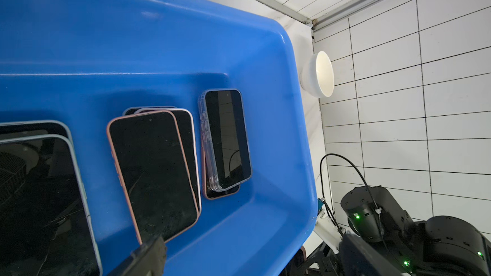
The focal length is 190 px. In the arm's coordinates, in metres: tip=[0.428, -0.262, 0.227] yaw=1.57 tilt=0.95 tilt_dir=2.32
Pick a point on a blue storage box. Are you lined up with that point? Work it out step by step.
Blue storage box: at (90, 43)
Where the gripper would land if lowered vertically: (138, 196)
Gap right in the picture ≈ -0.056 m
Gap up in the picture ≈ 0.134 m
Picture right, in the arm's axes = (cos(yaw), sin(yaw)) = (cos(1.57), sin(1.57)) = (0.001, 1.000)
Picture up, in the arm's axes = (-sin(yaw), cos(yaw)) = (-1.000, 0.001)
Move = gap right × picture right + gap up × picture up = -0.056 × (0.001, 1.000) + 0.134 × (-1.000, 0.001) = (-0.134, -0.056) m
Target = tip + move = (0.428, -0.262) + (-0.134, -0.056) = (0.294, -0.318) m
Distance to move = √((-0.134)² + (-0.056)²) = 0.145 m
Lined up (within 0.02 m)? 0.145 ≥ 0.02, so no
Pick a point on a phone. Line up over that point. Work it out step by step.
Phone: at (144, 136)
Where the gripper would land if lowered vertically: (138, 196)
Gap right in the picture ≈ 0.002 m
Gap up in the picture ≈ 0.064 m
Picture right, in the arm's axes = (cos(yaw), sin(yaw)) = (cos(1.57), sin(1.57)) = (0.001, 1.000)
Picture up, in the arm's axes = (-sin(yaw), cos(yaw)) = (-1.000, 0.001)
Move = gap right × picture right + gap up × picture up = 0.002 × (0.001, 1.000) + 0.064 × (-1.000, 0.001) = (-0.064, 0.002) m
Target = tip + move = (0.428, -0.262) + (-0.064, 0.002) = (0.364, -0.260) m
Distance to move = √((-0.064)² + 0.002²) = 0.064 m
Lined up to begin with (within 0.02 m)? 0.064 ≥ 0.02, so no
